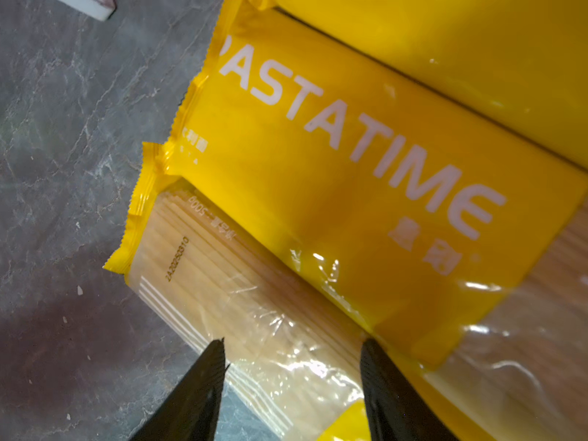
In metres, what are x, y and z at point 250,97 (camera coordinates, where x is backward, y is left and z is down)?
(-0.102, 0.018, -0.048)

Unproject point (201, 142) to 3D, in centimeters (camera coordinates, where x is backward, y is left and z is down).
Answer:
(-11.2, 4.2, -3.3)

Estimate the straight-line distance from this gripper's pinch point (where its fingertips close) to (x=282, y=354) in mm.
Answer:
22

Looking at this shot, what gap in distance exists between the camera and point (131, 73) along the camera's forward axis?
6.20 inches

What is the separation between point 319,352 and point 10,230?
0.350 meters

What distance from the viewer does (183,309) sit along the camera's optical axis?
132 mm

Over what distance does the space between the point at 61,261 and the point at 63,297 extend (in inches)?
1.40

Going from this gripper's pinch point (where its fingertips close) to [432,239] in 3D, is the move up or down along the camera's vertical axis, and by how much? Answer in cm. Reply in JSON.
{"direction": "up", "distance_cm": 4.3}

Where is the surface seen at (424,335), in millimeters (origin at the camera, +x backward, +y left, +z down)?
(-87, -45, 37)

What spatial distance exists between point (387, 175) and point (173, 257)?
0.110 meters

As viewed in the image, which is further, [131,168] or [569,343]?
[131,168]

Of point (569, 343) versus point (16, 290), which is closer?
point (569, 343)

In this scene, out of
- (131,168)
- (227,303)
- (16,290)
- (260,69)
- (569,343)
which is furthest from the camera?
(16,290)

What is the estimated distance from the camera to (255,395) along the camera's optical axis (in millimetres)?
128

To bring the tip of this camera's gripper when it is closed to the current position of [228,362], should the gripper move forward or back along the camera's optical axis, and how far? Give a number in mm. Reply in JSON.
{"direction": "forward", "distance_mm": 31}

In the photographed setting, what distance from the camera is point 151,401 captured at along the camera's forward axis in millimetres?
204

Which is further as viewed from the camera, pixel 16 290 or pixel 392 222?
pixel 16 290

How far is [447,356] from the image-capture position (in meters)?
0.086

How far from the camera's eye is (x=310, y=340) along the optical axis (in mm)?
110

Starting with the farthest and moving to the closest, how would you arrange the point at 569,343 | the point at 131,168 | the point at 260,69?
the point at 131,168 → the point at 260,69 → the point at 569,343

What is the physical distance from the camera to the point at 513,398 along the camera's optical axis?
0.080m

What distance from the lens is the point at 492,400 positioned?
83 mm

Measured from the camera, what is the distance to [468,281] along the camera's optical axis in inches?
3.18

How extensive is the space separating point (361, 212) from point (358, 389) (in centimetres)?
6.9

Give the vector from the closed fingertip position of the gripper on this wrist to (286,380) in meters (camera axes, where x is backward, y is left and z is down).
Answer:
(-0.021, 0.002, 0.021)

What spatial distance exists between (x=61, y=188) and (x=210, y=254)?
18.5 cm

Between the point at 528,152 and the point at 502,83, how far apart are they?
2.1 centimetres
